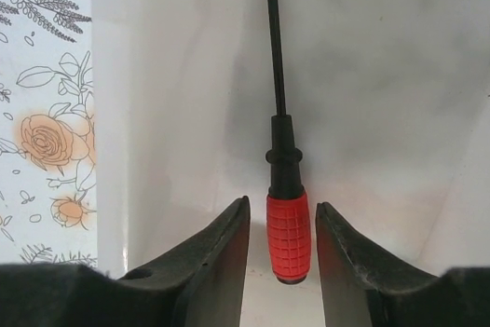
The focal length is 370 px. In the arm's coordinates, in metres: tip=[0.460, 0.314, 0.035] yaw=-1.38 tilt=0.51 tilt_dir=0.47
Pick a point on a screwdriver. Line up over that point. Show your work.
Screwdriver: at (290, 237)
Going straight down, the gripper lands at: (281, 208)
Gap right in the picture: about 0.004 m
Gap up in the picture: about -0.009 m
Picture right, in the arm's axes = (cos(yaw), sin(yaw)) = (cos(-1.38), sin(-1.38)) = (0.190, -0.982)
Picture up, in the arm's axes = (-sin(yaw), cos(yaw)) = (0.982, 0.190)
Move = gap right * picture right + gap up * picture up = 0.004 * (0.190, -0.982) + (-0.009) * (0.982, 0.190) = (-0.008, -0.006) m
Target = tip + move = (0.460, 0.314) + (-0.008, -0.006) = (0.452, 0.308) m
Length of the move = sqrt((-0.008)^2 + (-0.006)^2) = 0.010 m
Already lined up (within 0.02 m)? 0.010 < 0.02, so yes
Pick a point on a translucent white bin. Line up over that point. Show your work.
Translucent white bin: at (405, 80)
Going straight down, the gripper lands at: (281, 208)
Gap right in the picture: about 0.045 m
Gap up in the picture: about 0.050 m
Picture right, in the arm's axes = (cos(yaw), sin(yaw)) = (cos(-1.38), sin(-1.38)) = (0.190, -0.982)
Picture up, in the arm's axes = (-sin(yaw), cos(yaw)) = (0.982, 0.190)
Move = gap right * picture right + gap up * picture up = 0.045 * (0.190, -0.982) + 0.050 * (0.982, 0.190) = (0.058, -0.035) m
Target = tip + move = (0.460, 0.314) + (0.058, -0.035) = (0.518, 0.279) m
Length of the move = sqrt(0.058^2 + (-0.035)^2) = 0.068 m
Already lined up (within 0.02 m)? 0.068 >= 0.02, so no
